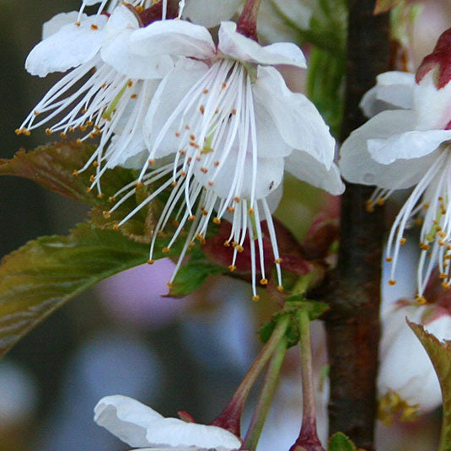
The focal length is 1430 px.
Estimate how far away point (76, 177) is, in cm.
17.1
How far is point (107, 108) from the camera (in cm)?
17.0
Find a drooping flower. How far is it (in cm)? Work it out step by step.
Location: (230, 140)
Opposite edges: (233, 24), (253, 284)
Span in the image = √((253 - 233)² + (284 - 24)²) = 261 px
Actual span ≈ 3.0 cm
Depth = focal length × actual span / span in the image = 1430 × 3.0 / 261 = 16.4 cm
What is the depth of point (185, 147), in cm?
16.2
